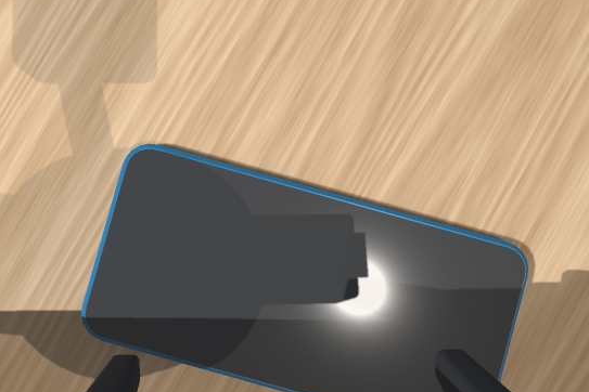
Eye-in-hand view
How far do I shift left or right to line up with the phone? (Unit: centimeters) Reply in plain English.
Estimate: 1.0 cm to the right.
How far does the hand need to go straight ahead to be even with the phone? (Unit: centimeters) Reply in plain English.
Looks like 7.0 cm.
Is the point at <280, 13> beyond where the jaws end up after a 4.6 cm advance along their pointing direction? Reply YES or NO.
YES
